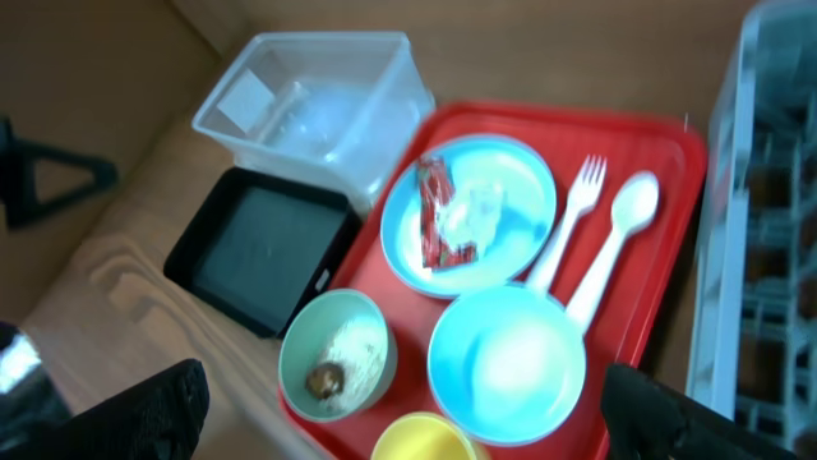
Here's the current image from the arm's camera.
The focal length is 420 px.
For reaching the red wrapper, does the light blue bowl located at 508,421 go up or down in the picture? up
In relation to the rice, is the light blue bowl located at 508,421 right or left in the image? right
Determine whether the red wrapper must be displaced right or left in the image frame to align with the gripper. left
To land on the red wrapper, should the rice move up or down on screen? up
